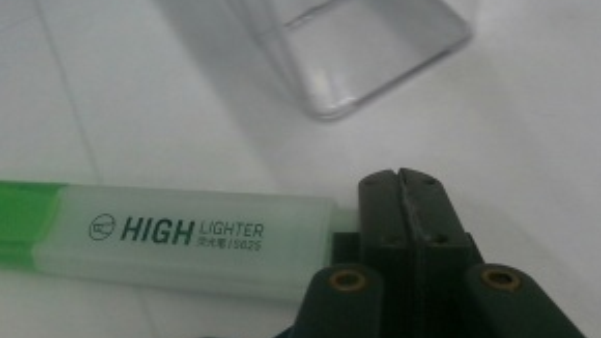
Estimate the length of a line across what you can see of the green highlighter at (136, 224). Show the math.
True size ≈ 2.4 cm
Opposite edges: (132, 283), (139, 188)
Size in the image = √((139 - 132)² + (283 - 188)²) = 95 px
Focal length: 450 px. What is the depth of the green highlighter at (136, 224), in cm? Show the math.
Distance from the camera = focal length · true size / size in the image = 450 · 2.4 / 95 = 11.4 cm
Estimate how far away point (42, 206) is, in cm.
11.7
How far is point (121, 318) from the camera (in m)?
0.114
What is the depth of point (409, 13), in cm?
14.8
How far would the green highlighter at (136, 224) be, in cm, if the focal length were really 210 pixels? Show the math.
Distance from the camera = focal length · true size / size in the image = 210 · 2.4 / 95 = 5.3 cm
